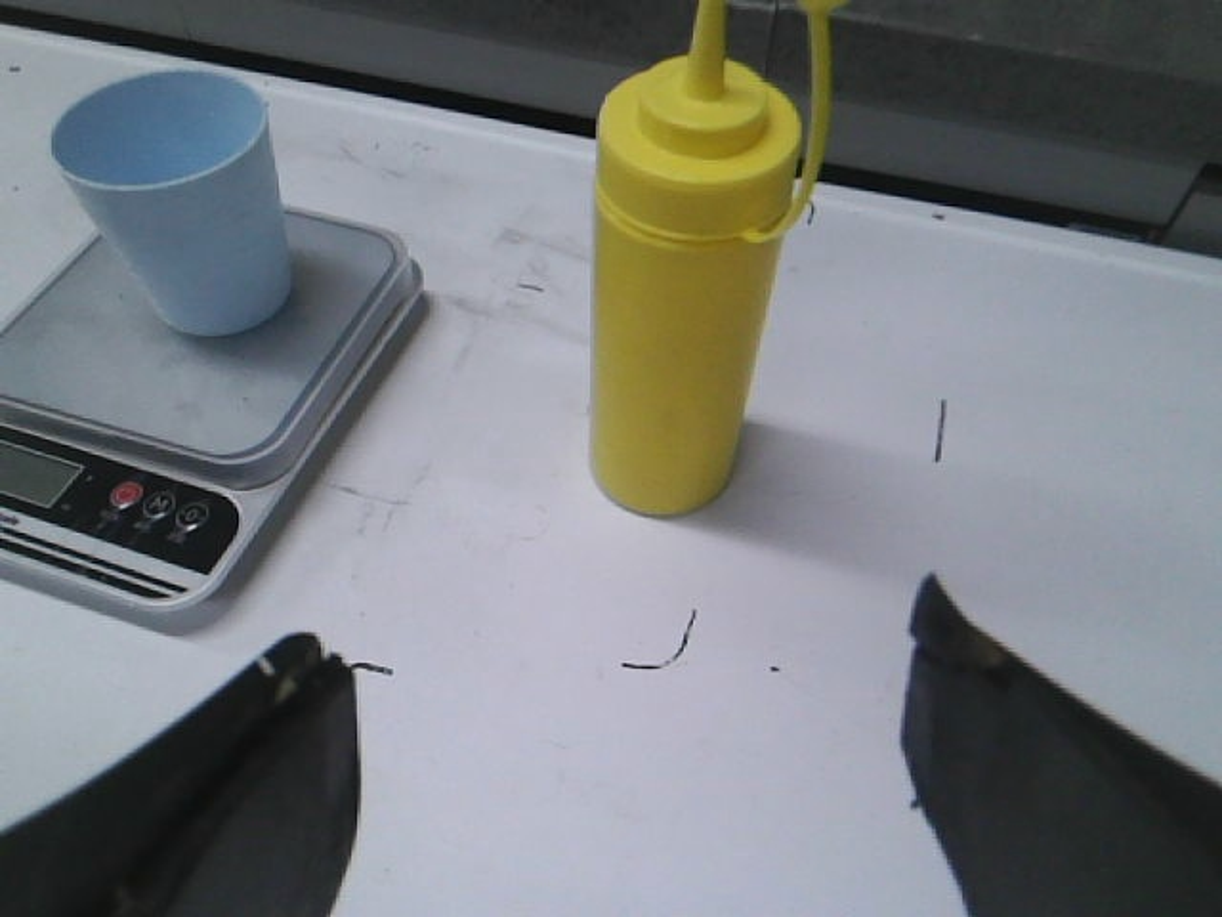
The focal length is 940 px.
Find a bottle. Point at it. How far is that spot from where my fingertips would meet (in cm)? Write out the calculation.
Where the fingertips would meet: pixel (629, 694), depth ≈ 11.7 cm
Bottle: pixel (697, 205), depth ≈ 26.8 cm
Ahead = object depth - fingertip depth = 26.8 - 11.7 = 15.1 cm
Right of the fingertips ≈ 2.3 cm
Down from the fingertips ≈ -9.8 cm
Straight-line distance = sqrt(ahead^2 + right^2 + down^2) = sqrt(15.1^2 + 2.3^2 + (-9.8)^2) = 18.1 cm
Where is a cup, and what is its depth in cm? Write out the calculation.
Pixel: (163, 153)
Opposite edges: (150, 75), (192, 333)
Size in pixels = sqrt((192 - 150)^2 + (333 - 75)^2) = 261 px
Real size ≈ 10.0 cm
Distance from the camera = focal length * real size / size in pixels = 940 * 10.0 / 261 = 36.0 cm
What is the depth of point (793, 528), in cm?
38.8
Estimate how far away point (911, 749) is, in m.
0.113
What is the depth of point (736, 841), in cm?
30.9
